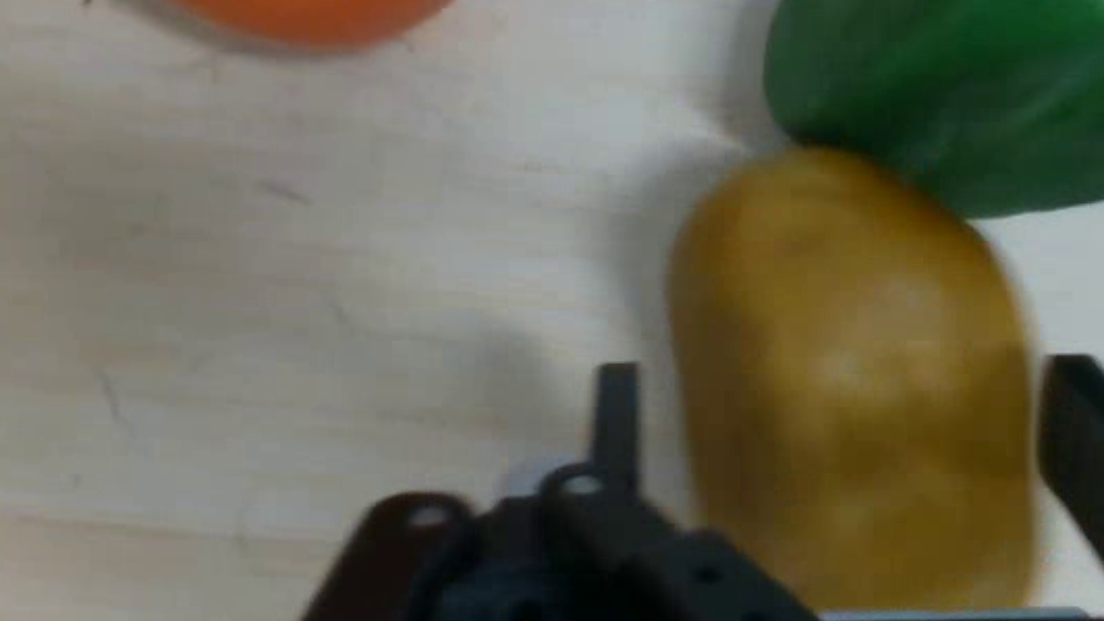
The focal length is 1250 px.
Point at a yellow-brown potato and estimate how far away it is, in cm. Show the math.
Position in the image: (851, 341)
Edge pixels: (682, 381), (1031, 377)
Span in pixels = sqrt((1031 - 682)^2 + (381 - 377)^2) = 349 px
Physical span ≈ 5.6 cm
Depth = focal length * physical span / span in pixels = 1250 * 5.6 / 349 = 20.1 cm
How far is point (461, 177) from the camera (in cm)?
24.4
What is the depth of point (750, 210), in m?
0.195
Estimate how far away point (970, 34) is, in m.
0.177
